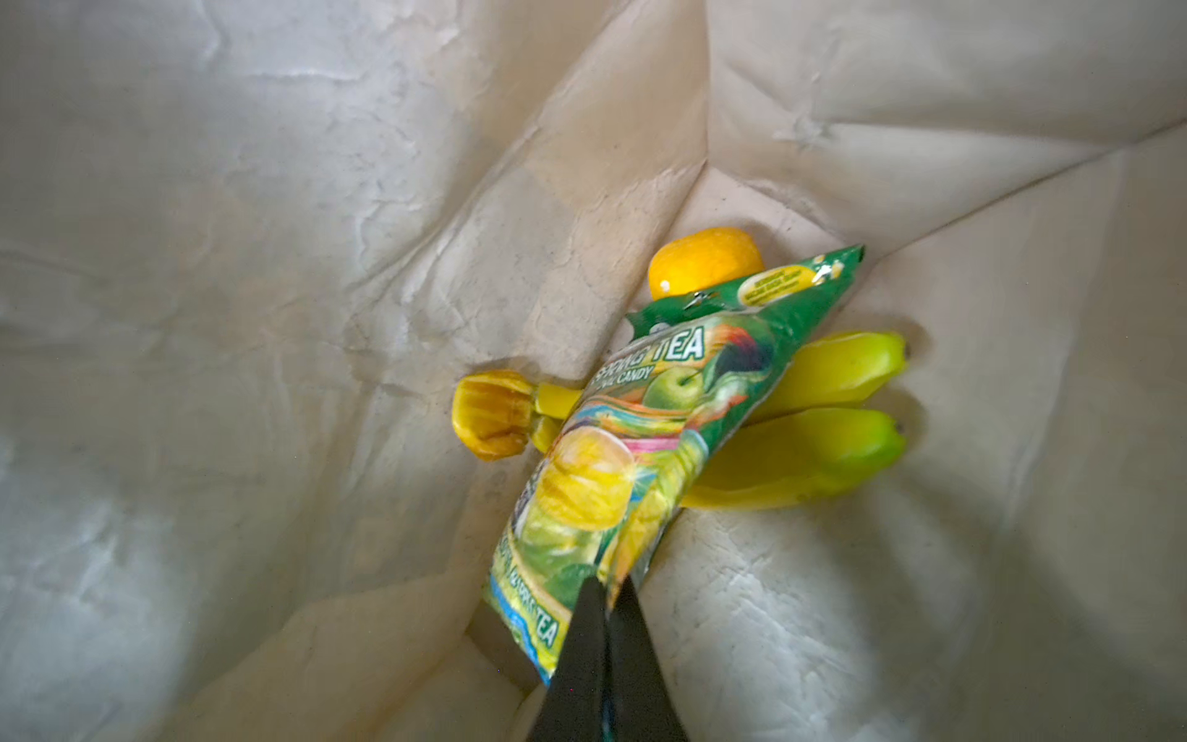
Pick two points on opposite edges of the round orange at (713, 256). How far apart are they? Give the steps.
Physical size ~ 4.9 cm
Opposite edges: (647, 277), (755, 243)
Size in pixels = sqrt((755 - 647)**2 + (277 - 243)**2) = 113 px
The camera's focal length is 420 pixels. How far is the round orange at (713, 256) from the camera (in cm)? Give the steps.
Depth = focal length * physical size / size in pixels = 420 * 4.9 / 113 = 18.2 cm
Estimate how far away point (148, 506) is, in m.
0.091
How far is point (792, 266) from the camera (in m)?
0.126
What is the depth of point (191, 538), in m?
0.099
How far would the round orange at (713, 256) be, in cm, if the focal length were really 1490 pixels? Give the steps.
Depth = focal length * physical size / size in pixels = 1490 * 4.9 / 113 = 64.6 cm
